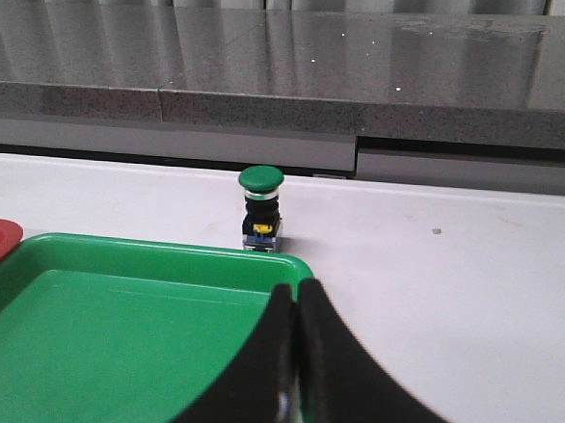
Is my end effector aligned on the green button at (259, 179) inside 0.05 meters? Write 1 for yes and 0 for no.
0

How far to the left or right of where the gripper is pointing is the green tray at (112, 331)? Use a full sentence.
The left/right gap between the gripper fingers and the green tray at (112, 331) measures 0.134 meters left.

how far do I still have to push forward to be even with the green button at (259, 179)
Use a full sentence.
Depth-wise, along the approach, the green button at (259, 179) lies in front of the fingers by 0.271 meters.

How far off is the green tray at (112, 331) from whoever took this picture? Use a full sentence.
The distance from the camera to the green tray at (112, 331) is 0.346 meters.

For alignment with the green tray at (112, 331), how much vertical motion in the tool frame does the gripper need? Use a full sentence.
From the hand camera's perspective, the green tray at (112, 331) is offset from the gripper centerline by 0.148 meters down.

